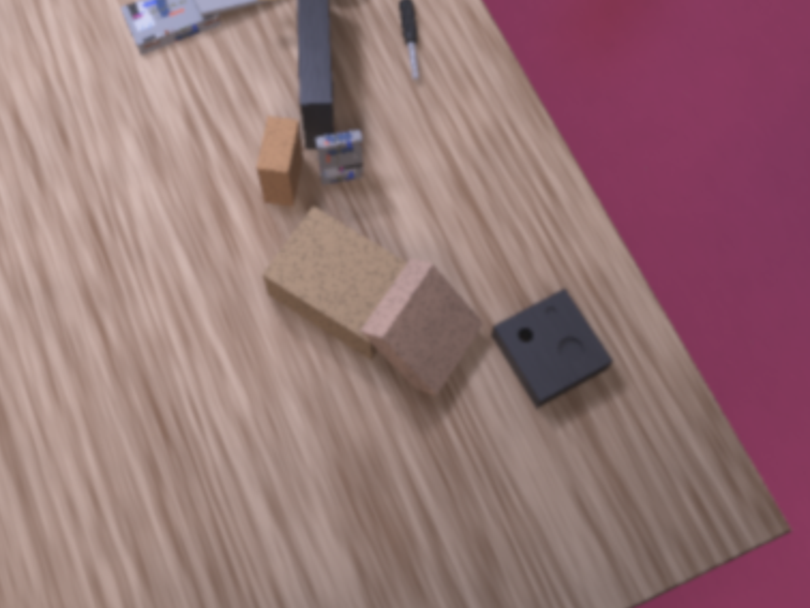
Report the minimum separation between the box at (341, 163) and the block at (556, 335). Roughly 17.6 centimeters.
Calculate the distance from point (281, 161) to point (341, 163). Roughly 5.9 centimeters.
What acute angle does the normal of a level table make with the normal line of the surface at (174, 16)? Roughly 1 degree.
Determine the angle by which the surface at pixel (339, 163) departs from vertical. Roughly 0 degrees.
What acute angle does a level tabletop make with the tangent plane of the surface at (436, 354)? Roughly 48 degrees.
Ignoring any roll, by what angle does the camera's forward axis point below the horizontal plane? Roughly 70 degrees.
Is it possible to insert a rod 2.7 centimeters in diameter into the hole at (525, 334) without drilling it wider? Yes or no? No.
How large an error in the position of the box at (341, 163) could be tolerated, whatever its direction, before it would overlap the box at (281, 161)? Roughly 1.7 centimeters.
